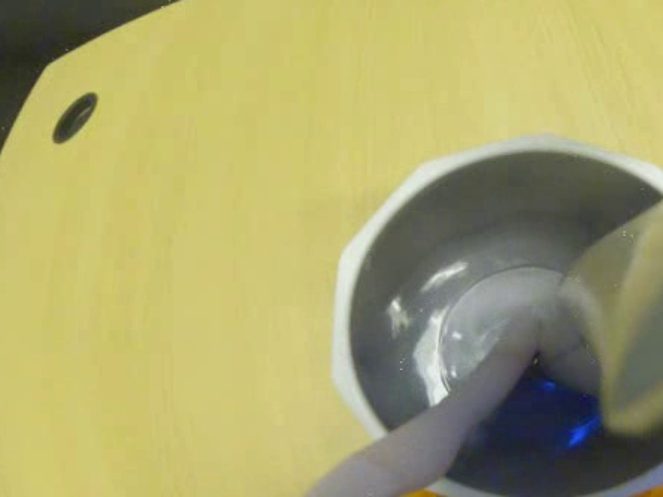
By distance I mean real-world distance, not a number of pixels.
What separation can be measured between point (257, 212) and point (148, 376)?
124 mm

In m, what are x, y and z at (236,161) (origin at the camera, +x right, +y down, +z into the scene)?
(-0.063, -0.060, 0.297)

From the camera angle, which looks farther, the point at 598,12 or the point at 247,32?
the point at 247,32

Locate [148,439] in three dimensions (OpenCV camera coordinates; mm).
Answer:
(-117, 115, 242)

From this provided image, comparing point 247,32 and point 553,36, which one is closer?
point 553,36

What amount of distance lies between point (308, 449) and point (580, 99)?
257 millimetres

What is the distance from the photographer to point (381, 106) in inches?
10.94

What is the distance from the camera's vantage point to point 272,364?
9.14 inches

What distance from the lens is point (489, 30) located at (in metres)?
0.281

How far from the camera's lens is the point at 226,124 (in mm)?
317

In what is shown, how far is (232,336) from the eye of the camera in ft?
0.812

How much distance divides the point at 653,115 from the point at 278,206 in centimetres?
22.2

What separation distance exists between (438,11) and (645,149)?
0.193 meters

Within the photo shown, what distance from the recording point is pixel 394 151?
260 millimetres

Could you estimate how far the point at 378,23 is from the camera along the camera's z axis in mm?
318

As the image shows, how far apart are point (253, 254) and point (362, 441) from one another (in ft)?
0.404

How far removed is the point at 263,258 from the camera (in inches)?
10.21

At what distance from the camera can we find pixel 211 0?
42.1 centimetres

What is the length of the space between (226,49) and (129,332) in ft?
0.822

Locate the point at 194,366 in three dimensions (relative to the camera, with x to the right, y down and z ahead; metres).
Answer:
(-0.079, 0.068, 0.249)

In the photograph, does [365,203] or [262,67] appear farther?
[262,67]
